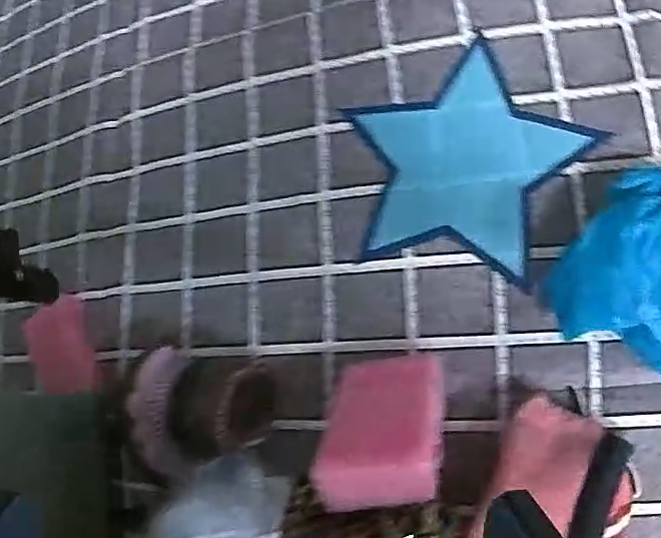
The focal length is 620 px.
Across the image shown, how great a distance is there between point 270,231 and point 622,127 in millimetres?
187

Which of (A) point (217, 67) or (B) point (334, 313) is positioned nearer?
(B) point (334, 313)

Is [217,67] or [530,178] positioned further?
[217,67]

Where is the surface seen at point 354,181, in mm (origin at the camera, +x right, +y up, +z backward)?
(12, 44, -312)

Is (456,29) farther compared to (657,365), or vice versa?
(456,29)

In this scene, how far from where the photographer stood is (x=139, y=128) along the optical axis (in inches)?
14.75

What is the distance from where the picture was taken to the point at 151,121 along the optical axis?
14.61 inches

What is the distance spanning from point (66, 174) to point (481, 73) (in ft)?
0.904

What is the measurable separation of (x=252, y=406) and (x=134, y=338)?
0.336 ft

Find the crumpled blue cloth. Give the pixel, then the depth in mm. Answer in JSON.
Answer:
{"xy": [658, 273], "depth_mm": 204}

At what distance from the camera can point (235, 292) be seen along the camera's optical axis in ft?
1.067

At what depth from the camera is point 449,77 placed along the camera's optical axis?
303 millimetres

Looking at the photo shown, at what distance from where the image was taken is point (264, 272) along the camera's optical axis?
0.321 metres

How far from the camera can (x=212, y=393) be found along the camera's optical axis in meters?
0.266

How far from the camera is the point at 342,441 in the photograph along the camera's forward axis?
0.235m

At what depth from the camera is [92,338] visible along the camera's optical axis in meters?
0.357

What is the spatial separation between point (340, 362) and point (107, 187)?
193mm

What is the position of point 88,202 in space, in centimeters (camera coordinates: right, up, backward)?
(-15.6, 4.5, -38.0)
